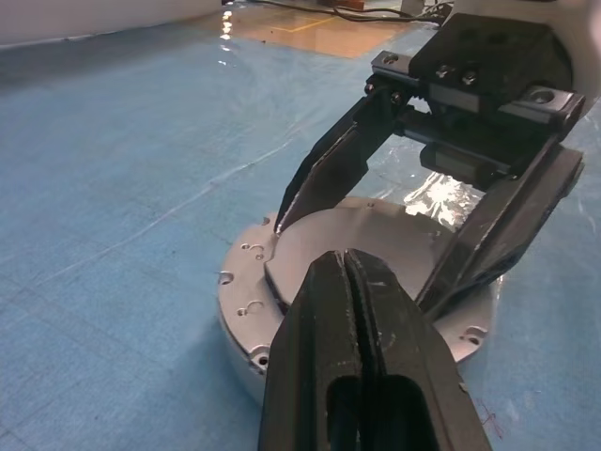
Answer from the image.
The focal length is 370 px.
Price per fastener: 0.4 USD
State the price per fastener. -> 0.4 USD
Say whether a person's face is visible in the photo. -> No, there isn't one
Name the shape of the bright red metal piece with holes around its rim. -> The metal piece with holes around its rim is round, but it's silver-grey rather than bright red.
Give the depth of pixel (581, 68) relative to the camera. I need it in centimetres. -> 12.5 cm
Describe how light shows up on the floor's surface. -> Bright, shiny reflections
Please tell me the depth of the point at (237, 315) as seen from the camera. I need it in centimetres. -> 11.4 cm
